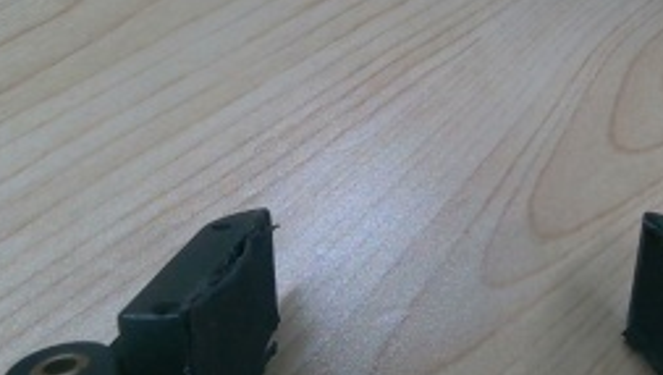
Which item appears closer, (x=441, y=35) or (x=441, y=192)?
(x=441, y=192)

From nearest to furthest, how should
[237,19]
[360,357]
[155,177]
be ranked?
[360,357] < [155,177] < [237,19]

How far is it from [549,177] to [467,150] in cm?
1.8

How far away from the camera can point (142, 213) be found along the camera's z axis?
0.122 metres

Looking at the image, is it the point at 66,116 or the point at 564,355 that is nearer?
the point at 564,355

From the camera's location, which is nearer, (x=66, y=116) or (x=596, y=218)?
(x=596, y=218)

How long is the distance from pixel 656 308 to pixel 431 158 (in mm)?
57

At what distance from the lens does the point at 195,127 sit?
0.134 meters

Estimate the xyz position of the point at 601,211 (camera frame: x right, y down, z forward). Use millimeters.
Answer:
(56, 5, 111)

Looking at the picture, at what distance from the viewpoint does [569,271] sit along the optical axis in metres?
0.105

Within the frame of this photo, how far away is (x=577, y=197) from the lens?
11.4cm

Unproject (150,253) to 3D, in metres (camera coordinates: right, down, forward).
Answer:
(-0.035, 0.013, 0.117)

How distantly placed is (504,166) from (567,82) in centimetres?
3.0

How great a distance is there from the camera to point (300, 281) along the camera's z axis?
11.0cm

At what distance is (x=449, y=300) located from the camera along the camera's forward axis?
0.105 m

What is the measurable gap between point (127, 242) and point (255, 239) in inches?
1.78

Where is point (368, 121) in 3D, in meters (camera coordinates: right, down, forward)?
(0.009, -0.015, 0.130)

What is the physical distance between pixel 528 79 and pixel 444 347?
0.068m

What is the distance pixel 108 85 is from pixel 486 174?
0.091m

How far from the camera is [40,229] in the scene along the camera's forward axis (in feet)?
0.403

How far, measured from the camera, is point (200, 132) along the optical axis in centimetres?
13.3

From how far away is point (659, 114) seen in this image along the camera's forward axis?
123 millimetres

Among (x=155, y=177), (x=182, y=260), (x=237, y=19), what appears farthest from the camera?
(x=237, y=19)
